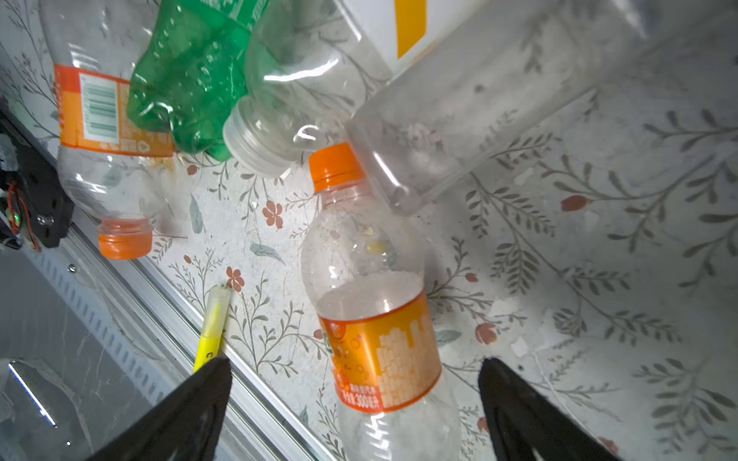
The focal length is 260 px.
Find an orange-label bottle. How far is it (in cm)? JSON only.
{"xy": [383, 349], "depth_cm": 10.9}
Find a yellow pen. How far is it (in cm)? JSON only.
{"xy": [219, 298], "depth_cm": 19.9}
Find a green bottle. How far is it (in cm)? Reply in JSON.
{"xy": [188, 82], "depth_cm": 13.5}
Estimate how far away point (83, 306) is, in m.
0.274
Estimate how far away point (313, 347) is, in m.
0.191
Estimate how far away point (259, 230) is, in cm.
19.0
